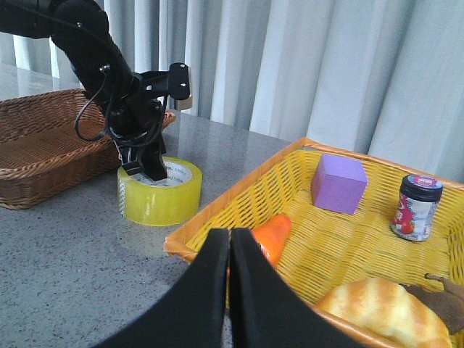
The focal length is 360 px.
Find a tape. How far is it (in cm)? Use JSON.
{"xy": [159, 198], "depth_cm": 43.2}
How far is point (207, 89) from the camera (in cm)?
86.4
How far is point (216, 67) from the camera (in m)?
0.81
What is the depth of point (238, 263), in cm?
8.7
